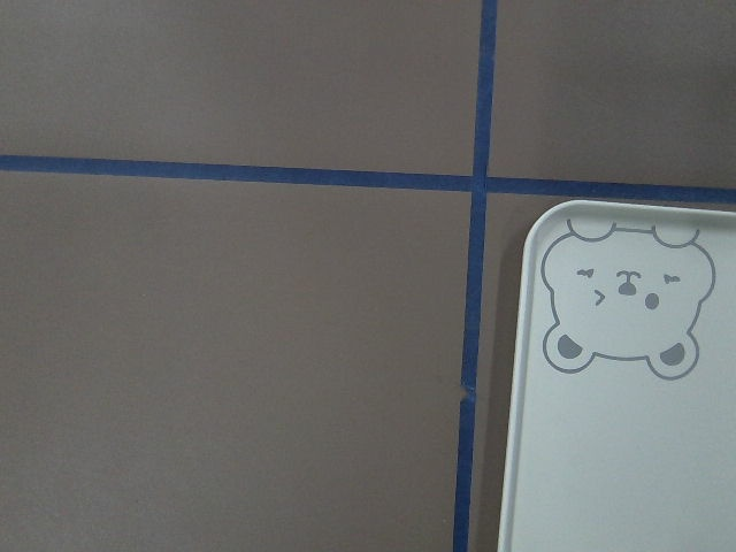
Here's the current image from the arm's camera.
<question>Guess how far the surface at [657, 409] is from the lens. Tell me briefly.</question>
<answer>The range from the camera to the surface at [657, 409] is 34.7cm.</answer>
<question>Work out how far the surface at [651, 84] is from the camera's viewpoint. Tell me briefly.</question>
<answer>The z-distance from the camera to the surface at [651, 84] is 34.0cm.</answer>
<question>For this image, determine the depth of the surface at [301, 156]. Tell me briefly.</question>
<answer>The depth of the surface at [301, 156] is 34.3cm.</answer>
